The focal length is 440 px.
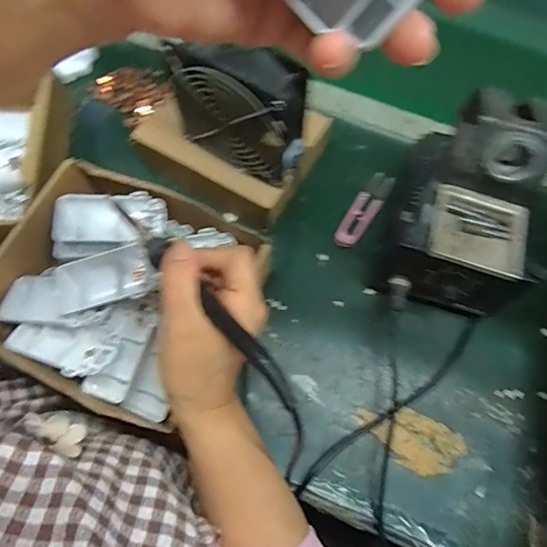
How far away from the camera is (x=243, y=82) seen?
329mm

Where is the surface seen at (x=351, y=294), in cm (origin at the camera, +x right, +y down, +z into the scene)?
(8.0, 2.2, 45.6)

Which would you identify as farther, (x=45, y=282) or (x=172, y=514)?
(x=45, y=282)

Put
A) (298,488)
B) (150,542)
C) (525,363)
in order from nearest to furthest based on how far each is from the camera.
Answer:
(150,542) < (298,488) < (525,363)

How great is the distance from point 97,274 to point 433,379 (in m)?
0.322

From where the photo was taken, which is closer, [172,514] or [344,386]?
[172,514]

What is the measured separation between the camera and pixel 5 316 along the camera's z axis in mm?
379

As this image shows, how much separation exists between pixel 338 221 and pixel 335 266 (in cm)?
5.2

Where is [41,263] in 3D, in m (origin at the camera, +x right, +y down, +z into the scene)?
(-0.219, -0.010, 0.414)

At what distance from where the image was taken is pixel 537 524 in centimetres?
38.2

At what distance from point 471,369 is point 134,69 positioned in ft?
1.686

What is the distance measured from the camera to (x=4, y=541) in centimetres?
22.4

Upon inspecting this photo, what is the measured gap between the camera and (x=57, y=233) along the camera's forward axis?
15.78 inches

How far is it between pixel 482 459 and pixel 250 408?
21.3 centimetres

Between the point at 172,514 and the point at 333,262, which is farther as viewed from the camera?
the point at 333,262

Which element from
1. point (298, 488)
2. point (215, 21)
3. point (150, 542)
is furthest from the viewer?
point (298, 488)

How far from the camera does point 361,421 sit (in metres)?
0.403

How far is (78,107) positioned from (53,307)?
268 millimetres

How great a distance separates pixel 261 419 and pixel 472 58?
19.62 inches

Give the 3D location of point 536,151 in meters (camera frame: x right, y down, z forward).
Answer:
(0.197, -0.091, 0.333)

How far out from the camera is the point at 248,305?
11.26 inches

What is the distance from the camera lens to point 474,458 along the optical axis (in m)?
0.402

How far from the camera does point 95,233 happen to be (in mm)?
411
